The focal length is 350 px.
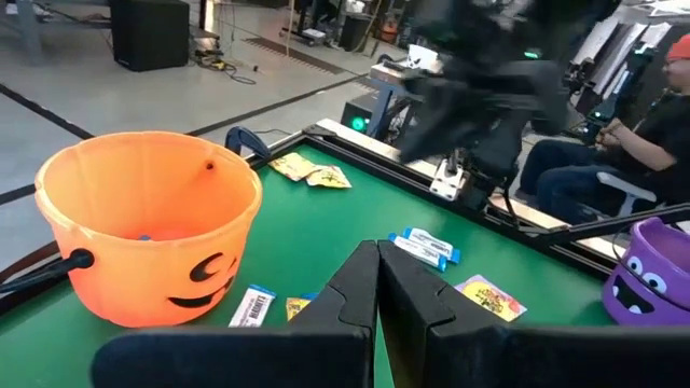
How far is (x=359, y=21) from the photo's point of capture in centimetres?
517.0

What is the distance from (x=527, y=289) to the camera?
54.0cm

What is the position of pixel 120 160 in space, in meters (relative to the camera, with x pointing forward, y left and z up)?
(0.356, 0.234, 0.039)

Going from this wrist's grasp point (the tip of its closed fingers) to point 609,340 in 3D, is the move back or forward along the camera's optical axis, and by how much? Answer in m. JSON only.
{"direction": "back", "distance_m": 0.074}

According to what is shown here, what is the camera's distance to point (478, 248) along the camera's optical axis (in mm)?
599

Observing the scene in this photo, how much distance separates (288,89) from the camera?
12.016 feet

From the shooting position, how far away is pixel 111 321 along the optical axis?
0.33 meters

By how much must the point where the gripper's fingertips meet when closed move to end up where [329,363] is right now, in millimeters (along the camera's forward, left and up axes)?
(-74, 12, 2)

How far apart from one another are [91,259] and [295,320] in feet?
0.84

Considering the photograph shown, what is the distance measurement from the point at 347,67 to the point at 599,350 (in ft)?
17.31

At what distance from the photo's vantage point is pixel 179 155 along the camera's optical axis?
15.11 inches

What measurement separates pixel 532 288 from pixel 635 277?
5.39 inches

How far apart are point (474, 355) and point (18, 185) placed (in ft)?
7.25

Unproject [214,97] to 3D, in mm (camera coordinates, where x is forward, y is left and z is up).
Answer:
(3063, 1174, 881)

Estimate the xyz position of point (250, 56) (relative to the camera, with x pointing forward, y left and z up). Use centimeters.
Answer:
(432.3, 120.2, 175.3)

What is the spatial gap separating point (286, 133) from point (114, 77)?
1541 millimetres

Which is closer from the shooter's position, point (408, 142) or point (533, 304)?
point (408, 142)

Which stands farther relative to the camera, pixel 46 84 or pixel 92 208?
pixel 46 84

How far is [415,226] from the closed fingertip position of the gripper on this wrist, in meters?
0.51

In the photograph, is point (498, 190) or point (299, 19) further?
point (299, 19)

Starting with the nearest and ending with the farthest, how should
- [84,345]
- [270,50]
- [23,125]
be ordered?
[84,345] → [23,125] → [270,50]

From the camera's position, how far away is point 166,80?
3.11m

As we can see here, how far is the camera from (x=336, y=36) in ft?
17.40

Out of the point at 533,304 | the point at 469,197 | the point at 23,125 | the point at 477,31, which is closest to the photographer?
the point at 477,31

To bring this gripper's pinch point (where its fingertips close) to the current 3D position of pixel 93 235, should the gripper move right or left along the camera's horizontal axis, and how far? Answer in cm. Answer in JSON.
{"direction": "left", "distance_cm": 18.5}

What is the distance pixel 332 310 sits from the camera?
0.06 meters

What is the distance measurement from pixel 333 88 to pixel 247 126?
167.1cm
